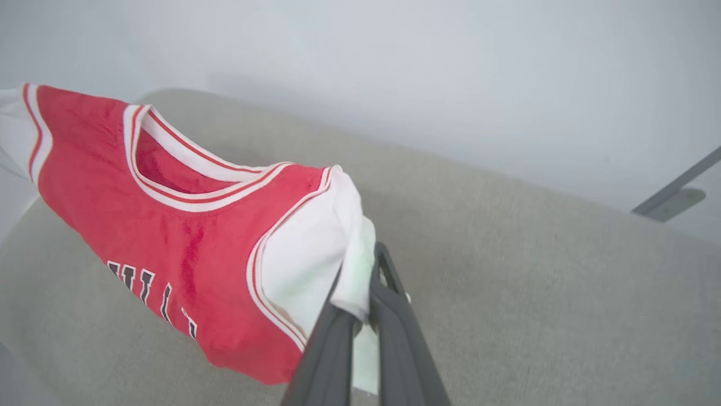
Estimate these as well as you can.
The garment near (185, 237) vs the point at (530, 101): is the first one nearer the camera?
Yes
Please compute the straight-line distance between the point at (402, 40) and the garment near (185, 237). Answer in a sentence.
I'd say 391 millimetres.
Let me know the depth of the point at (457, 296). Tell me briefly.
283 millimetres from the camera.
